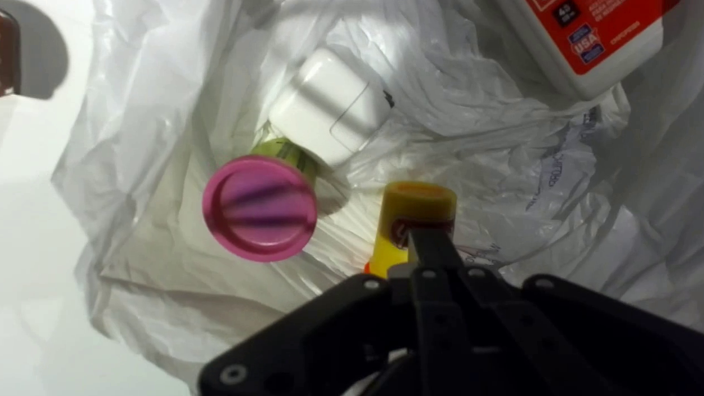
The camera is separated from point column 199, row 290 by 17 cm.
The straight-line distance between point column 226, row 157 and point column 396, row 143 is 9 cm.
The real-world distance between point column 486, row 224 and point column 119, row 230 is approximately 18 cm.
Taking depth into account, point column 494, row 22 and point column 199, row 290 are 17 cm apart.
Looking at point column 119, row 230 and point column 396, row 143, the one further back is point column 396, row 143.
The scene depth at point column 486, row 224 is 23 cm.
